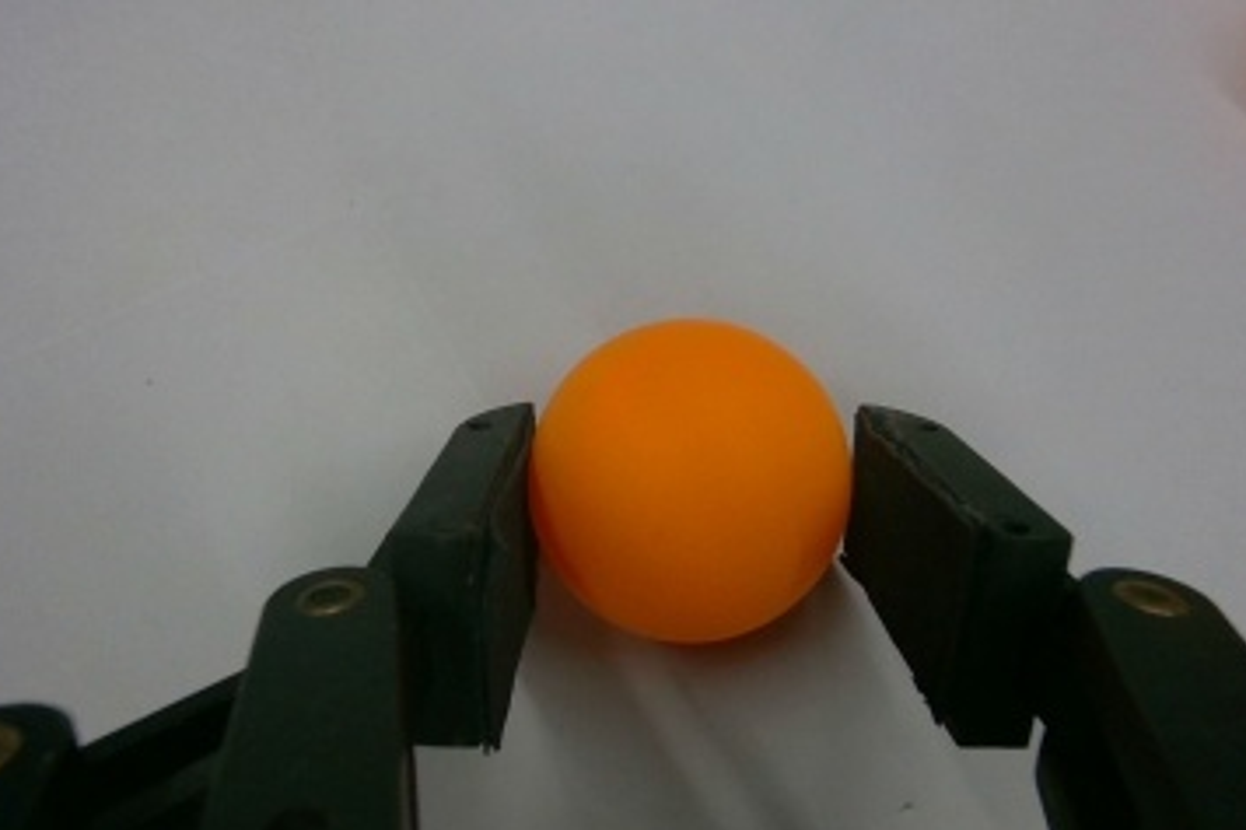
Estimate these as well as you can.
How wide is the ball, for grasping purposes? In meters, please. Just the number. -> 0.037
